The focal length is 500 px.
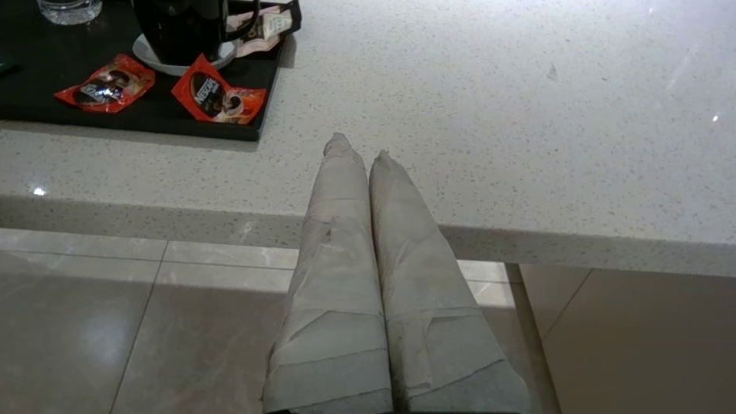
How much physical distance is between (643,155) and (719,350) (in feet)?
1.368

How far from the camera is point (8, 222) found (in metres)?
0.327

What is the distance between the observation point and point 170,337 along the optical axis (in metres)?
1.144

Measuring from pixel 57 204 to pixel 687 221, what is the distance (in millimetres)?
451

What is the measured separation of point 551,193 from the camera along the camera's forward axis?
391 millimetres

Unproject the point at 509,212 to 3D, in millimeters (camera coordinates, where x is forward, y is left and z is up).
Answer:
(372, -102, -4)

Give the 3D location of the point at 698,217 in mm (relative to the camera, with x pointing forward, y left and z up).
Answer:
(393, -246, -8)

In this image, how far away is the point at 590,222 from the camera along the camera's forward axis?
37.7 cm

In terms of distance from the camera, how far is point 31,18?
45.3cm

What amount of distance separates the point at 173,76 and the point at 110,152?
0.336ft

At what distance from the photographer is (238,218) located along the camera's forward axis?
0.337m

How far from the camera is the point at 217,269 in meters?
1.276

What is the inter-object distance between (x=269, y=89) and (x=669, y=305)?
2.283ft

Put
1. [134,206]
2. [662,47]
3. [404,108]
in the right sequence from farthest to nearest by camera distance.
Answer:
1. [662,47]
2. [404,108]
3. [134,206]

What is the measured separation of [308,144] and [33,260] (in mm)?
1183

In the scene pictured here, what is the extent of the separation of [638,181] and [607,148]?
4.0 centimetres

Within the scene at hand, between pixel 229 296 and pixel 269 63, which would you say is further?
pixel 229 296

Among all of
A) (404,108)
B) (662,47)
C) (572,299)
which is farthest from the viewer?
(572,299)

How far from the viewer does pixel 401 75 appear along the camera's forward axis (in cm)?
46.9

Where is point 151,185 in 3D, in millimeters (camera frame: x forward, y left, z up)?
(335, 151, 15)

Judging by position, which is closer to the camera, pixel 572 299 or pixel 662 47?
pixel 662 47

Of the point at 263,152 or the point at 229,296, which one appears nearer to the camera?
the point at 263,152

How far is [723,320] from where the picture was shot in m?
0.690
